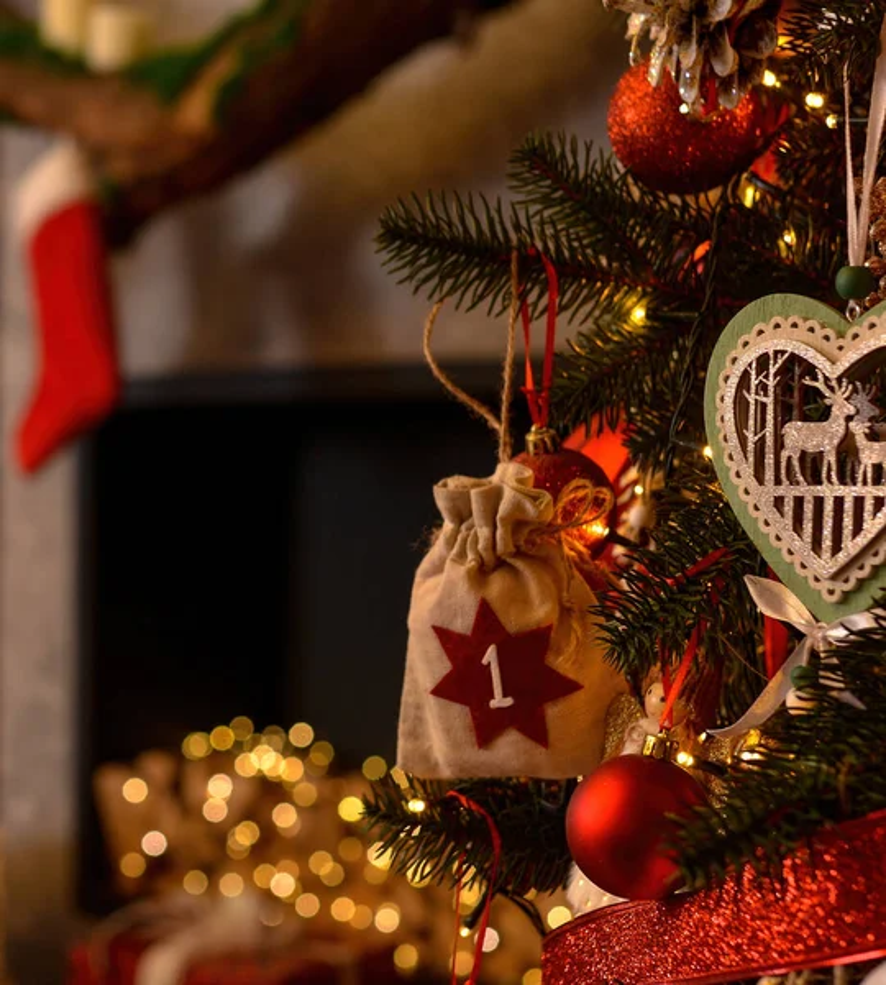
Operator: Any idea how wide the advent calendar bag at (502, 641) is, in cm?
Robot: ~8.6 cm
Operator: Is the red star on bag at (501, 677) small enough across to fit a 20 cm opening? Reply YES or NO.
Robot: YES
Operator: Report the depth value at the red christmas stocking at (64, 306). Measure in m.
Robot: ~2.232 m
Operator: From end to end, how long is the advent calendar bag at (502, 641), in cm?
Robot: ~14.1 cm
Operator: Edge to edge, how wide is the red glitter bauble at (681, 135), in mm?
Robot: ~73 mm
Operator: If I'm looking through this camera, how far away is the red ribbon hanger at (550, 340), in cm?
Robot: ~99.1 cm
